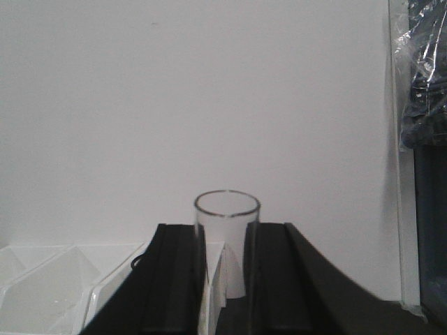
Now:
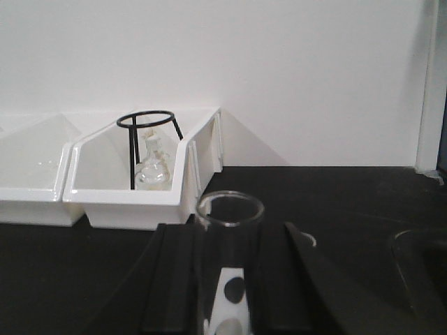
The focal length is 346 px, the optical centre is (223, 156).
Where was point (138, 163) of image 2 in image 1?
hidden
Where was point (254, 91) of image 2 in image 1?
hidden
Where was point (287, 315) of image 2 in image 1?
on the gripper
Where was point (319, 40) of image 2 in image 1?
[303, 188]
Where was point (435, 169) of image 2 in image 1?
[419, 305]
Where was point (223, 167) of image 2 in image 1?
[227, 300]
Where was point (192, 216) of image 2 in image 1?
out of view
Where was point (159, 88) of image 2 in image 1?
hidden
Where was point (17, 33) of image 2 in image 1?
[46, 177]
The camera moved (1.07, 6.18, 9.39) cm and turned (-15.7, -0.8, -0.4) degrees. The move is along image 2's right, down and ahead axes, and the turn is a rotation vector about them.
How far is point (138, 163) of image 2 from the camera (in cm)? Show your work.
Same point in image 1: hidden, so can't triangulate
Estimated depth ≈ 48.7 cm
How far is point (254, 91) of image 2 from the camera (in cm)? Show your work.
Same point in image 1: hidden, so can't triangulate
Estimated depth ≈ 56.8 cm
